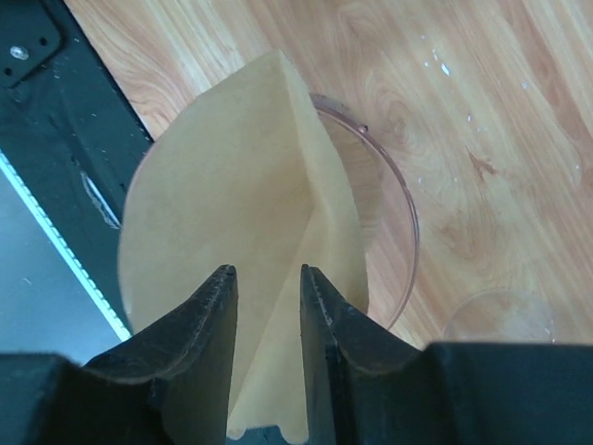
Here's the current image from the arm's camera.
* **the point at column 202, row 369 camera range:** 0.077 m.
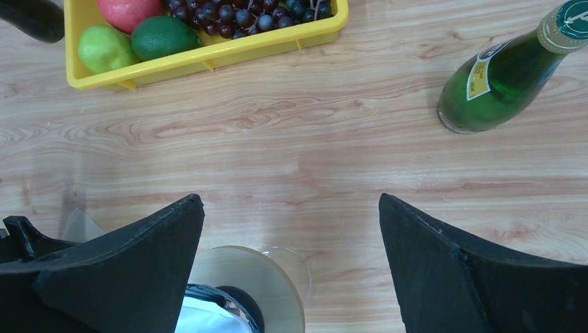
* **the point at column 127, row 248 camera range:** 0.082 m.
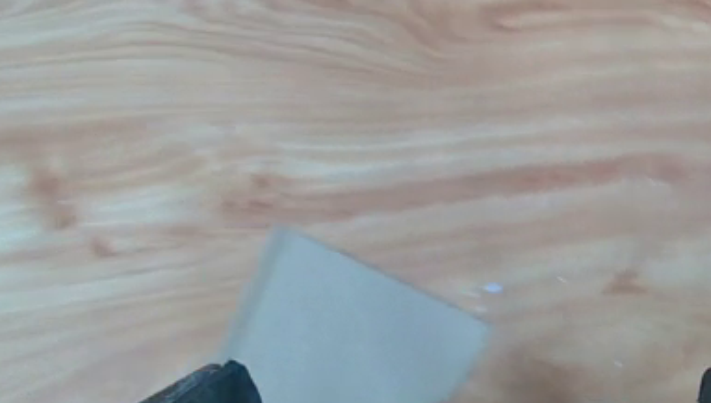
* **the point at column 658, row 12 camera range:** 0.472 m.
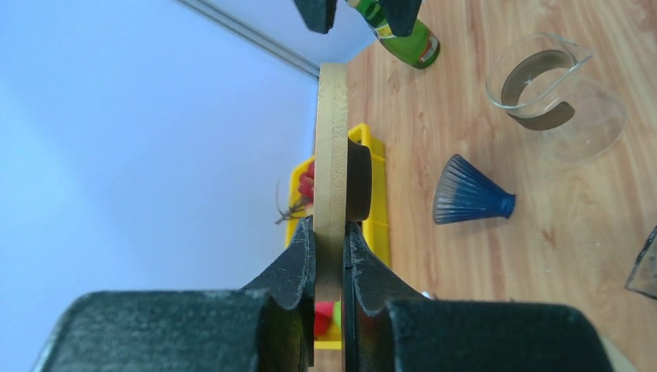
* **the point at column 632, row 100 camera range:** 0.341 m.
